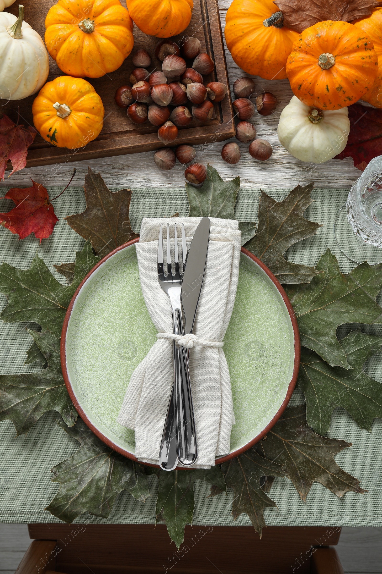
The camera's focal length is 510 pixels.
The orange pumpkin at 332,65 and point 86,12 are ten inches apart.
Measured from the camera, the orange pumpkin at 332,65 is nineteen inches away.
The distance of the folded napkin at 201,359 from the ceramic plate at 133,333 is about three inches.
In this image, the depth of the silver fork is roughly seventeen inches.
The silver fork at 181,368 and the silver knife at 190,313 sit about two inches from each other.
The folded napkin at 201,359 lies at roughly eighteen inches from the camera.
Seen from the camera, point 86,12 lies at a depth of nineteen inches.
